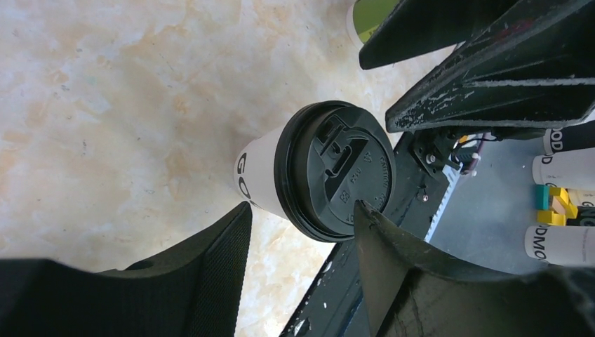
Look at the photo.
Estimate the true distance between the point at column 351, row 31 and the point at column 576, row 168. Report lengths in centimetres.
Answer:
Close to 52.7 cm.
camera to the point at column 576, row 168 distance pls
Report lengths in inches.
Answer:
It's 22.0 in away.
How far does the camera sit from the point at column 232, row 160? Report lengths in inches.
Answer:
The camera is 10.5 in from the point at column 232, row 160.
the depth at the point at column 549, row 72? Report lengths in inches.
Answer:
4.6 in from the camera.
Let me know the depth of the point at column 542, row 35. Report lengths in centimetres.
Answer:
Roughly 10.8 cm.
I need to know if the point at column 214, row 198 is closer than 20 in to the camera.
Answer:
yes
